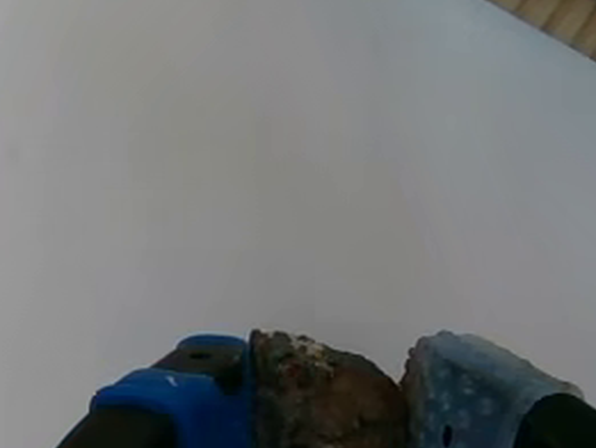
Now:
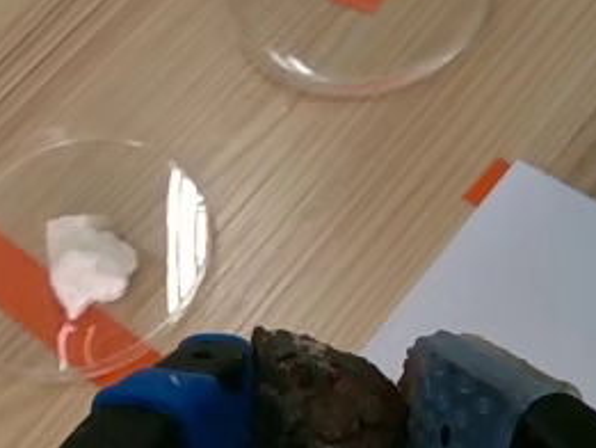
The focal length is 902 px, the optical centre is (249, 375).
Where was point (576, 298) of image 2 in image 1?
[215, 61]
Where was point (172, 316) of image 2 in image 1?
out of view
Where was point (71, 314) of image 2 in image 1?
out of view
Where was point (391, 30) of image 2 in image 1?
out of view
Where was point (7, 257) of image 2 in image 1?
out of view
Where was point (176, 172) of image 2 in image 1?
out of view
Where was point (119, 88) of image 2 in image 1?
out of view
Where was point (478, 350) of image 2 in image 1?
on the gripper
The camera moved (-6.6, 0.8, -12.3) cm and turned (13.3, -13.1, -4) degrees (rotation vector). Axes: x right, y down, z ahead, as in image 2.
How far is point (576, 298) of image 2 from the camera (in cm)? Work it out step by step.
Same point in image 1: (215, 61)
Lens distortion: small
With the camera's turn undone = (215, 61) rotated by (-13.3, 13.1, 4) degrees = (435, 284)
Disparity in x = 435 - 576 = -141 px
Pixels from centre = 435 - 249 = 186 px
Depth = (focal length * move right - pixels from centre * move ahead) / disparity = (902 * (-6.6) - 186 * (-12.3)) / (-141) = (-5953.2 - (-2287.8)) / (-141) = -3665.4 / (-141) = 26.0 cm
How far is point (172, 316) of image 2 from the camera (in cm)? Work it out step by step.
Same point in image 1: out of view, so can't triangulate
Depth by eye ~ 27.7 cm
